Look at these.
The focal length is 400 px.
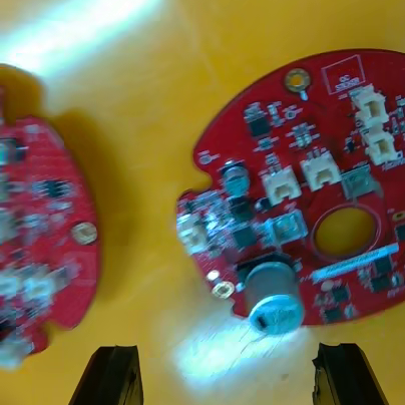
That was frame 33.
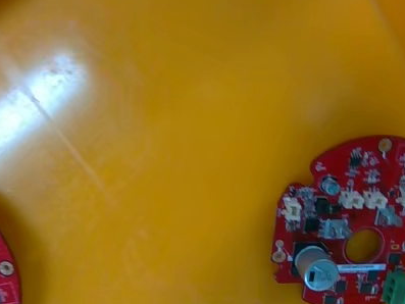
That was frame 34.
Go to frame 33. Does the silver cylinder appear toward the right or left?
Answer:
Right.
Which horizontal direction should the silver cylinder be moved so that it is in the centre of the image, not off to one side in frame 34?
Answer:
Left.
